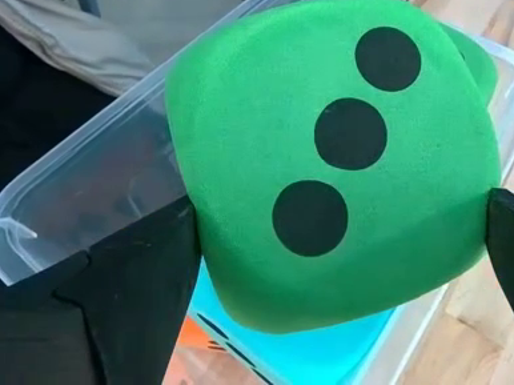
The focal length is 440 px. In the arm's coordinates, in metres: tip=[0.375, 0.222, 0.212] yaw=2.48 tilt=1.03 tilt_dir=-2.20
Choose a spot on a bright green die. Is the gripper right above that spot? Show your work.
Bright green die: at (334, 159)
Where the gripper would land: (353, 216)
Error right in the image ≈ -0.004 m
Error up in the image ≈ 0.007 m
Image right, in the arm's axes = (cos(yaw), sin(yaw)) = (cos(2.48), sin(2.48)) = (-0.789, 0.614)
Image up, in the arm's axes = (-sin(yaw), cos(yaw)) = (-0.614, -0.789)
Move = error right × image right + error up × image up = -0.004 × (-0.789, 0.614) + 0.007 × (-0.614, -0.789) = (-0.001, -0.008) m
Goal = tip + move = (0.375, 0.222) + (-0.001, -0.008) = (0.374, 0.214) m
Distance to move = √((-0.001)² + (-0.008)²) = 0.008 m
Lined up (within 0.02 m)? 0.008 < 0.02, so yes
